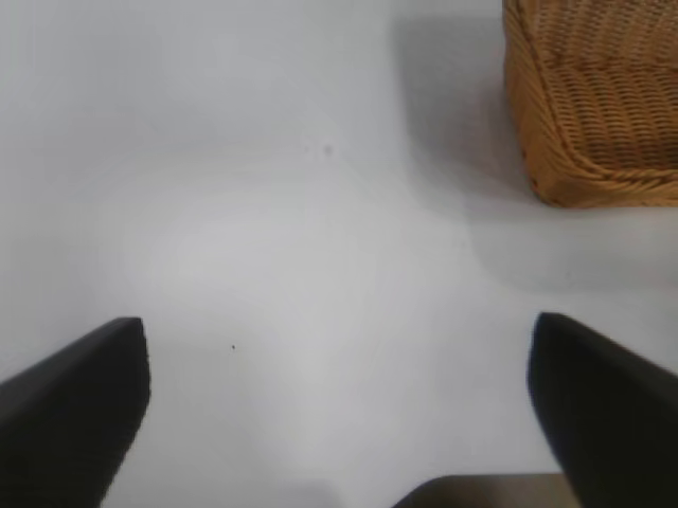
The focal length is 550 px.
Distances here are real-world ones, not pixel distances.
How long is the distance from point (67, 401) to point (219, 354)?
0.259 metres

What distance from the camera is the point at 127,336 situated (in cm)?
11.2

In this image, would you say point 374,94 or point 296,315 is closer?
point 296,315

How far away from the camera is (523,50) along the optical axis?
14.69 inches

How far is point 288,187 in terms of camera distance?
0.402 meters

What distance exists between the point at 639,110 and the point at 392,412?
31.6cm

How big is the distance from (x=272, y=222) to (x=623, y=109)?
0.297 m

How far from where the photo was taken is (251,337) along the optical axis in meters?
0.351

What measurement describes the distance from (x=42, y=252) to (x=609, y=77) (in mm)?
456

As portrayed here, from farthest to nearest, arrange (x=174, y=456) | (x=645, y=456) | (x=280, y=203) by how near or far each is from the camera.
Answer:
(x=280, y=203), (x=174, y=456), (x=645, y=456)

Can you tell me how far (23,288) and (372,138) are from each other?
0.263 meters

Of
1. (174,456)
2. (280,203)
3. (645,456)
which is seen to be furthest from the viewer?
(280,203)

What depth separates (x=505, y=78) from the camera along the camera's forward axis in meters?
0.425

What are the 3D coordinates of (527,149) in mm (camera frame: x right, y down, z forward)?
(132, -66, 399)

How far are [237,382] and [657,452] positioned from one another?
286 mm

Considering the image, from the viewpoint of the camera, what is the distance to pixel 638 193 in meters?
0.333

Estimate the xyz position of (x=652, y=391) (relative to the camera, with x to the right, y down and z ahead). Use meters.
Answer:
(0.047, 0.023, 0.085)

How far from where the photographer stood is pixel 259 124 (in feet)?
1.391

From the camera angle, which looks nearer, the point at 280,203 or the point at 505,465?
the point at 505,465

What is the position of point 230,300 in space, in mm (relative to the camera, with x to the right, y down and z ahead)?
(-76, 40, 360)

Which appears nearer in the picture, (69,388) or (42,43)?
(69,388)

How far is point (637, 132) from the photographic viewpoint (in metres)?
0.434

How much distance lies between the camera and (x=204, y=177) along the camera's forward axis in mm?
399
